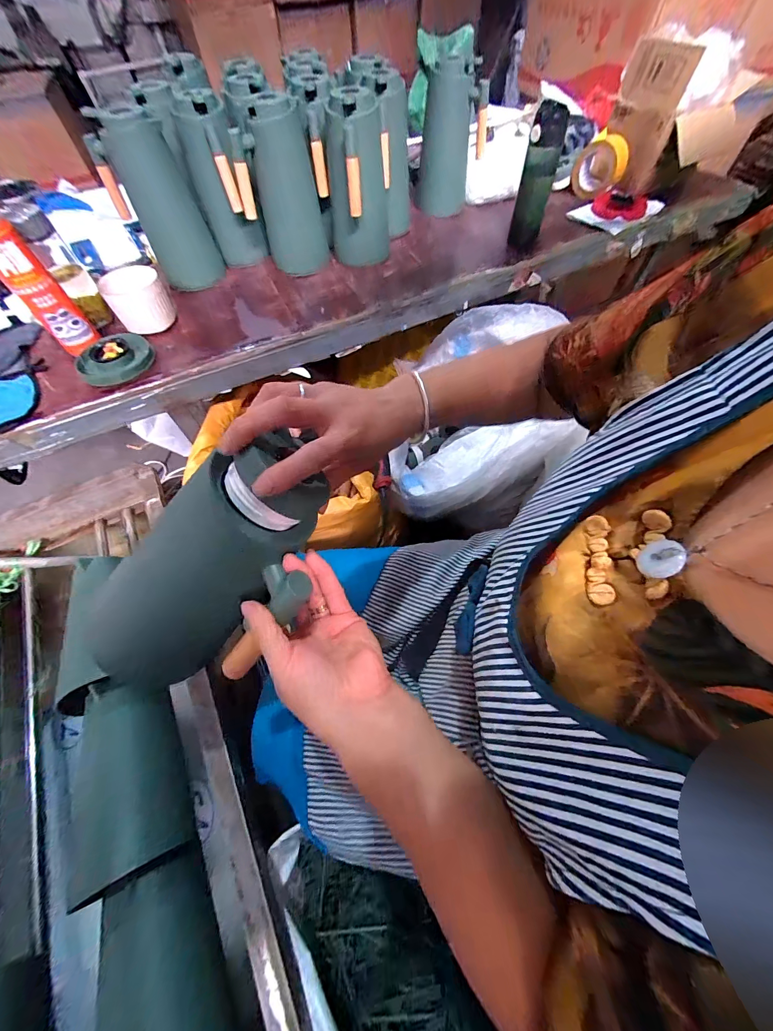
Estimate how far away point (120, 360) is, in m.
0.61
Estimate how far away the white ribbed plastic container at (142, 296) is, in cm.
66.1
